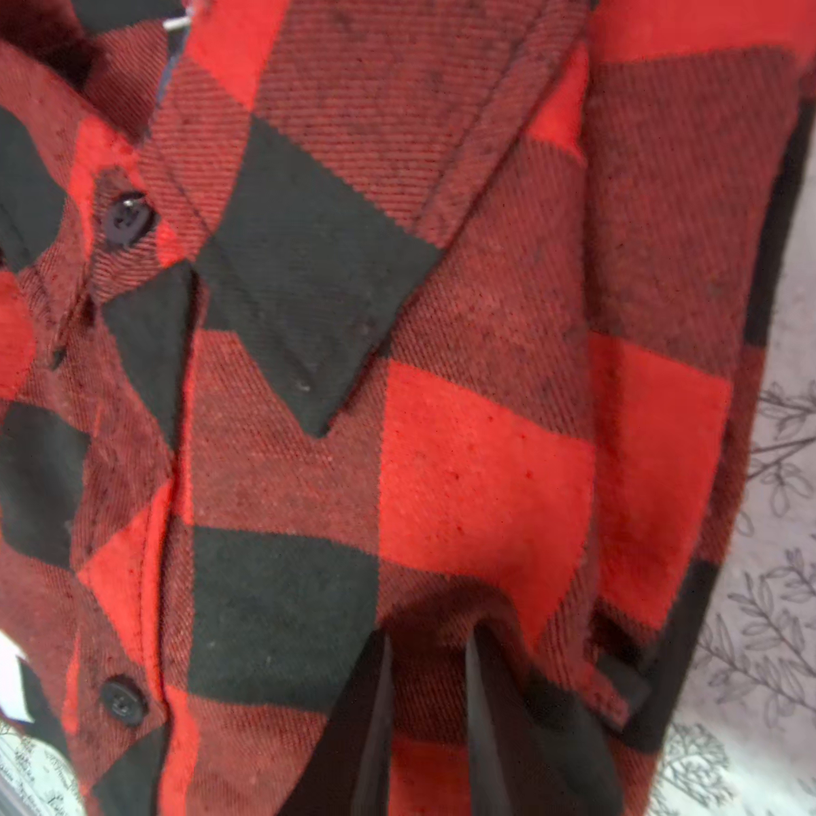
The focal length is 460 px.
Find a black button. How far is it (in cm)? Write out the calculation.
Location: (120, 698)
Opposite edges: (107, 680), (140, 723)
Size in pixels = √((140 - 107)² + (723 - 680)²) = 54 px
True size ≈ 1.3 cm
Depth = focal length × true size / size in pixels = 460 × 1.3 / 54 = 11.1 cm
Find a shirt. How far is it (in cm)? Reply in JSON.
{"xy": [343, 372], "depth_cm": 8.4}
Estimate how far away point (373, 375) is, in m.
0.085
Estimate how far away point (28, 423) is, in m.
0.135
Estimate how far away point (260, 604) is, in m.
0.097
